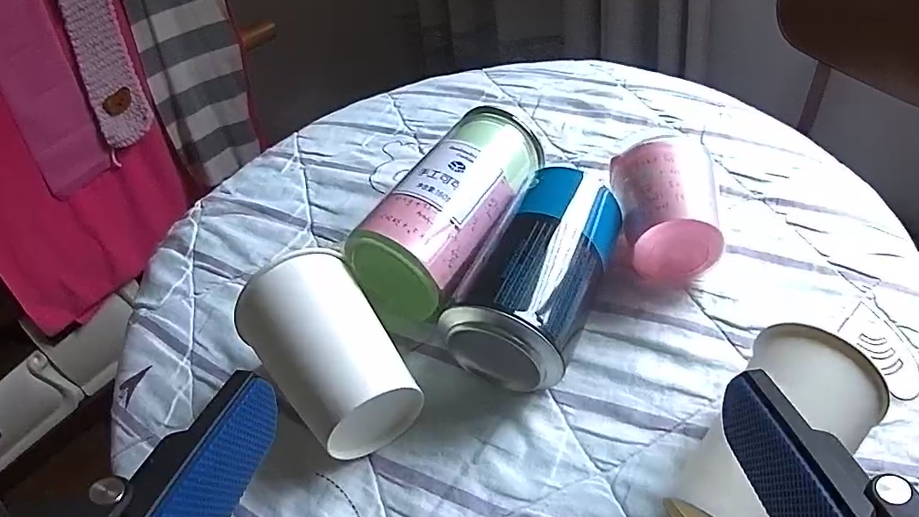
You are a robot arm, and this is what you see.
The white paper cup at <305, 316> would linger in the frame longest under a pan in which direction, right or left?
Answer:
Left
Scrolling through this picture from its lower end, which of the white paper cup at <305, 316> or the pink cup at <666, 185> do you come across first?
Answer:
The white paper cup
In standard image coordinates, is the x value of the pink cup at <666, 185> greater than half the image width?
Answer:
Yes
